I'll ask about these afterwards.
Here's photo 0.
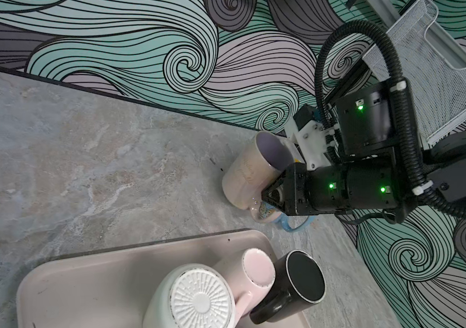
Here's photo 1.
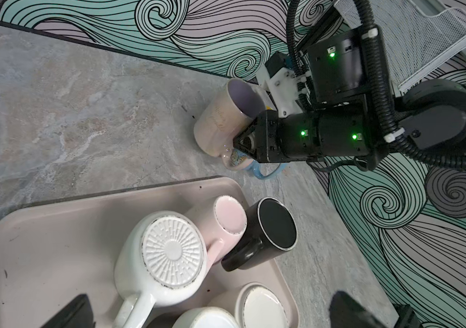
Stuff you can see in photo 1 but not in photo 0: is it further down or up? Down.
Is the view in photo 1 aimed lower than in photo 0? Yes.
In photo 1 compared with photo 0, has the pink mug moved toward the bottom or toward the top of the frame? Toward the top.
